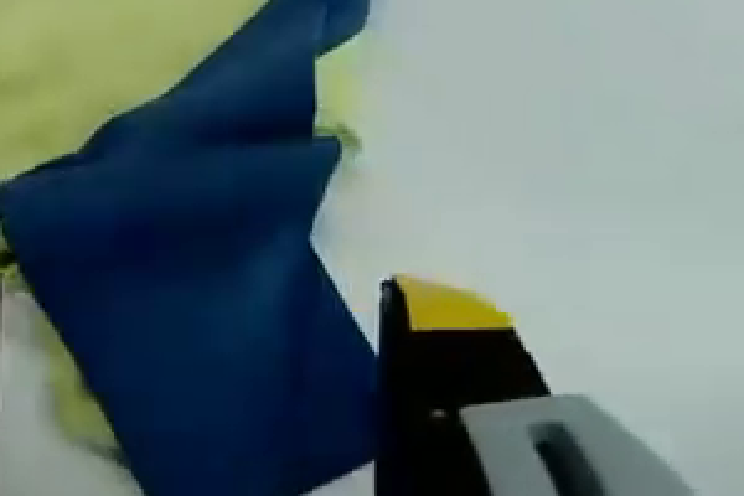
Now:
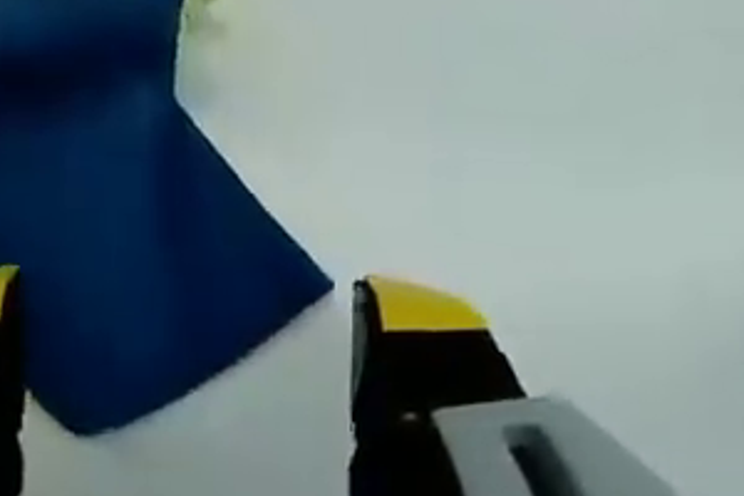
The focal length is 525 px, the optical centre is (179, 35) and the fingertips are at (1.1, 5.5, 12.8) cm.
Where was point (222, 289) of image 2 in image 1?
[326, 425]
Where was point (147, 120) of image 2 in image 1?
[289, 271]
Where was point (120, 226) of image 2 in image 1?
[252, 368]
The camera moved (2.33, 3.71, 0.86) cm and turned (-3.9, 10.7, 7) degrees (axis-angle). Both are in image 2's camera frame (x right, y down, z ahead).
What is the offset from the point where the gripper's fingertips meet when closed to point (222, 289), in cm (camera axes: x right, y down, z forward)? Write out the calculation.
Same point in image 1: (326, 425)
Lens distortion: too large to triangulate
Depth by eye ≈ 13.1 cm
Right of the camera ≈ 1.2 cm
Down from the camera ≈ 6.9 cm
From the fingertips = (right, down, depth) − fingertips = (1.2, 6.9, 13.1) − (1.1, 5.5, 12.8) = (0.1, 1.4, 0.3) cm
Would closing now pinch that exact spot? maybe
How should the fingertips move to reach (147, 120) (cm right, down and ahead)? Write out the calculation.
Same point in image 1: (289, 271)
Lens distortion: too large to triangulate
Depth by eye ≈ 15.5 cm
Right of the camera = (x − centre x) × depth ÷ focal length = (147 − 179) × 15.5 ÷ 525 = -0.9 cm
Down from the camera = (y − centre y) × depth ÷ focal length = (120 − 35) × 15.5 ÷ 525 = 2.5 cm
From the fingertips = (right, down, depth) − fingertips = (-0.9, 2.5, 15.5) − (1.1, 5.5, 12.8) = (-2.0, -3.0, 2.7) cm
Would closing now pinch that exact spot? no
